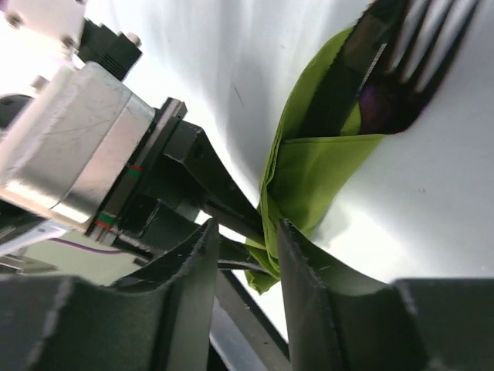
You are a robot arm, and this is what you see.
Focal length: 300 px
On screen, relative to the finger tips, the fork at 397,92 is higher.
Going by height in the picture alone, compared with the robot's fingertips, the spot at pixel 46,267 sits lower.
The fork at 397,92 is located 9 centimeters from the end effector's fingertips.
